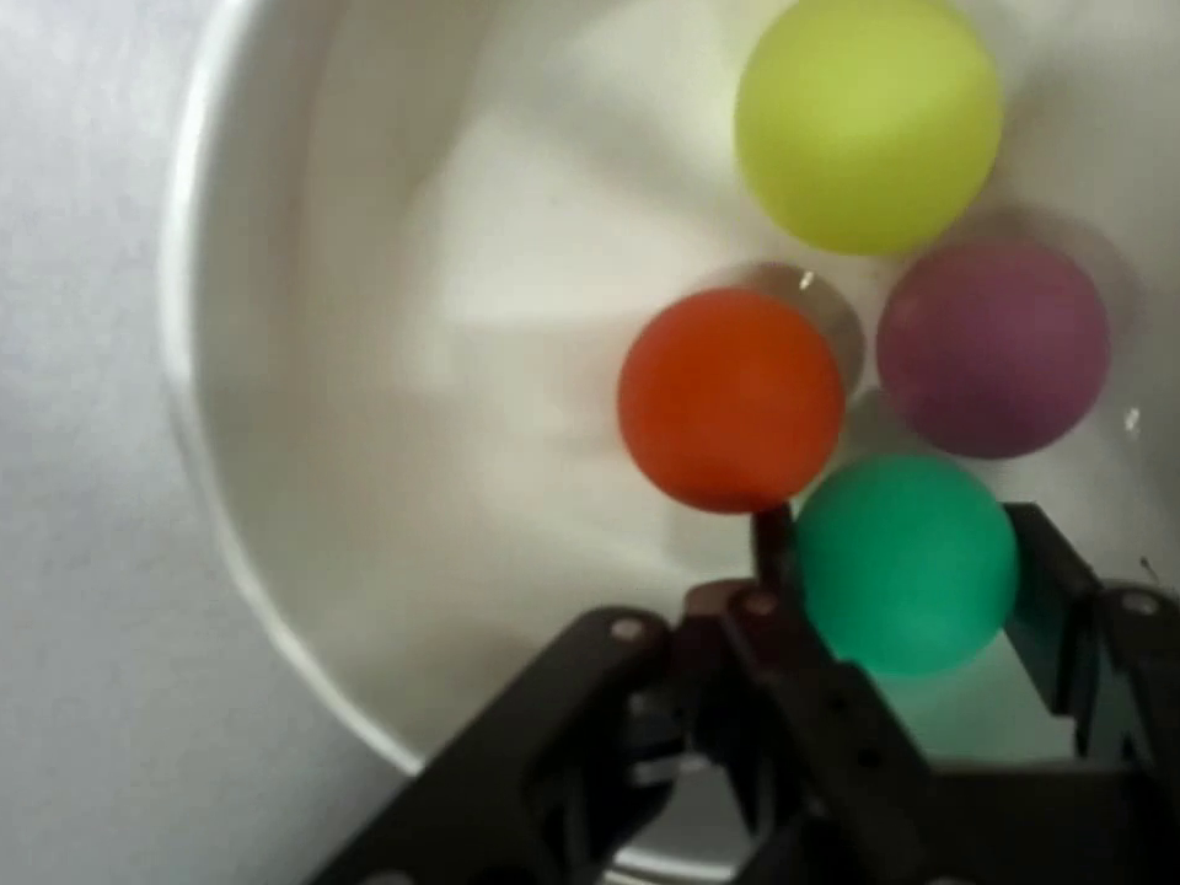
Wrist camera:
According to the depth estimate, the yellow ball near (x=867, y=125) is 12.1 cm from the camera.
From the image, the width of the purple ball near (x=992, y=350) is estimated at 3.7 cm.
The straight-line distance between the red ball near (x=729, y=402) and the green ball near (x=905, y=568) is 3.7 cm.
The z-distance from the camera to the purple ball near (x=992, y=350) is 14.2 cm.
